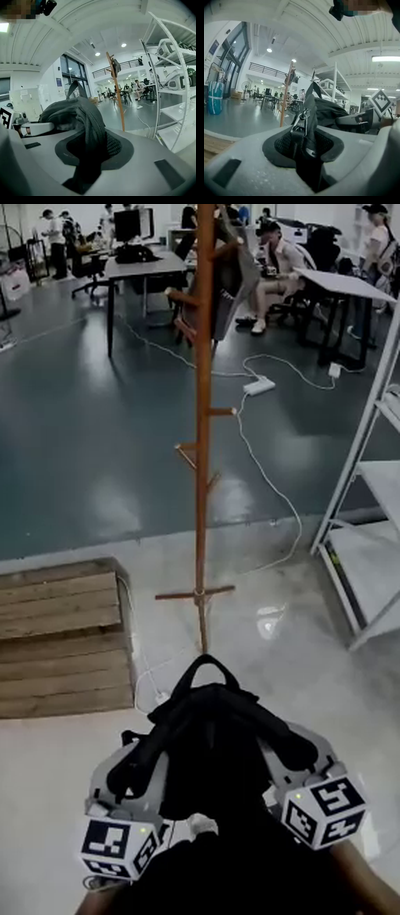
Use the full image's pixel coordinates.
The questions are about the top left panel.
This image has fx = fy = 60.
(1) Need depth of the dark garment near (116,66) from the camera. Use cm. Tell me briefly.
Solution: 66 cm, roughly.
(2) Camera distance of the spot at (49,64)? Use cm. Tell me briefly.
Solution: 153 cm or so.
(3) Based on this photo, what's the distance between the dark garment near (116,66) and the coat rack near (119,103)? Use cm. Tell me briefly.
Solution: It comes to 49 cm.
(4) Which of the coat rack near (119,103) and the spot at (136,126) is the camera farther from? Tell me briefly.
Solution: The spot at (136,126) is the more distant one.
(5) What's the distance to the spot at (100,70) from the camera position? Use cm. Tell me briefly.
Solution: It's roughly 615 cm from the lens.
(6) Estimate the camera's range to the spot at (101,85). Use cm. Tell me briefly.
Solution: Roughly 657 cm.
